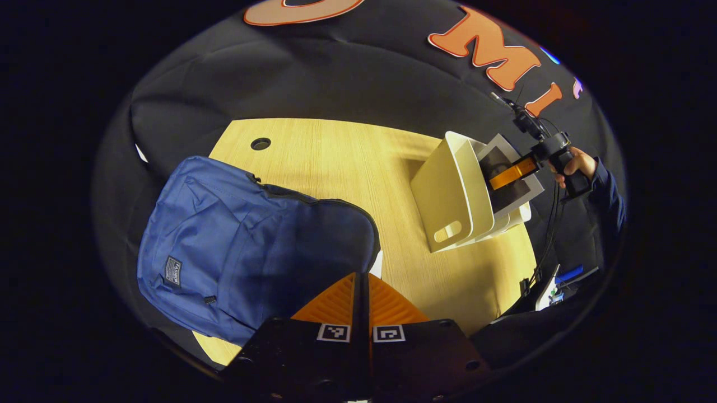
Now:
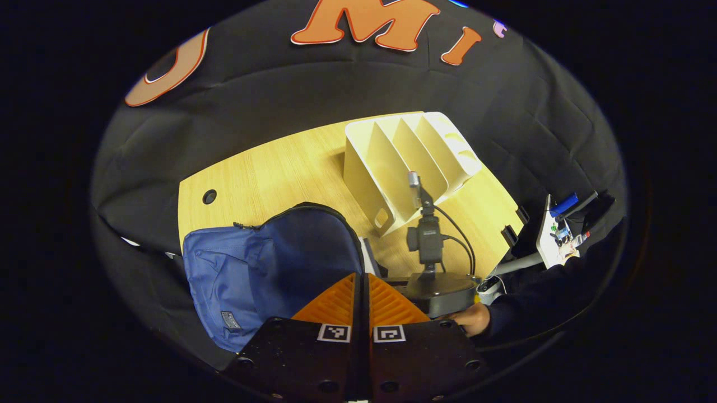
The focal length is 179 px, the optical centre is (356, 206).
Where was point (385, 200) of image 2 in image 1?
[468, 214]
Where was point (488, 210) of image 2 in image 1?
[517, 260]
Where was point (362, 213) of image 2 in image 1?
[419, 221]
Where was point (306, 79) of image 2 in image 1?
[417, 77]
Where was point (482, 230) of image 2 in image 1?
[508, 275]
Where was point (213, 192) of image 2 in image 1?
[266, 142]
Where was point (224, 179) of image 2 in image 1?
[284, 134]
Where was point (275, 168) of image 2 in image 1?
[345, 146]
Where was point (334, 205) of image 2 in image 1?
[396, 204]
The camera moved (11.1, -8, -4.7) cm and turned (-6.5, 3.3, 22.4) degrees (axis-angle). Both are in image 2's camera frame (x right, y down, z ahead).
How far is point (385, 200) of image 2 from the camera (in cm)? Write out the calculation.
In image 1: (468, 214)
Lens distortion: too large to triangulate
Depth ≈ 32.4 cm
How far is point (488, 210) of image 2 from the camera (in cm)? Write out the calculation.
In image 1: (517, 260)
Lens distortion: too large to triangulate
Depth ≈ 52.3 cm
